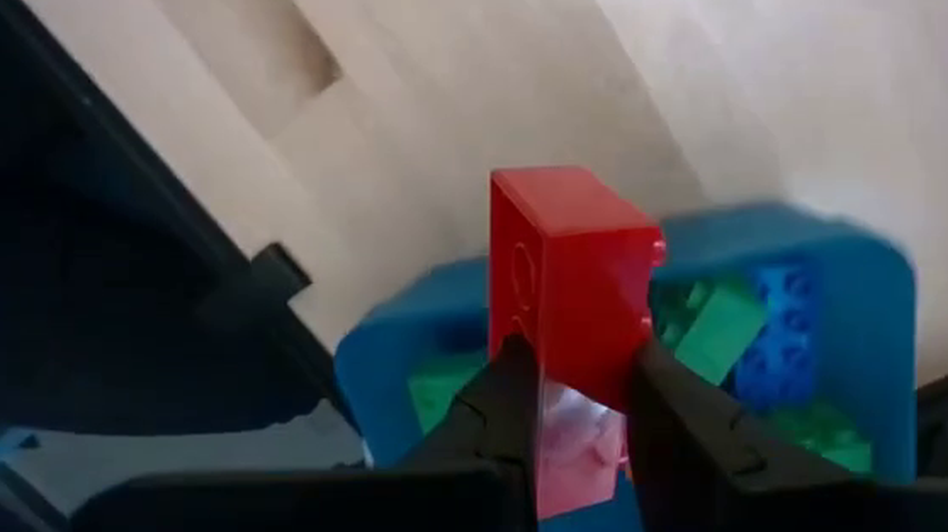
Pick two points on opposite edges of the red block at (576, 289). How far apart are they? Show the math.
Actual span ~ 4.4 cm
Endpoints: (575, 387), (578, 168)
Span in the image = sqrt((578 - 575)**2 + (387 - 168)**2) = 219 px
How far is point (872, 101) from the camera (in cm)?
20.0
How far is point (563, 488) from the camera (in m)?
0.11
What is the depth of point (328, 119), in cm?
22.1
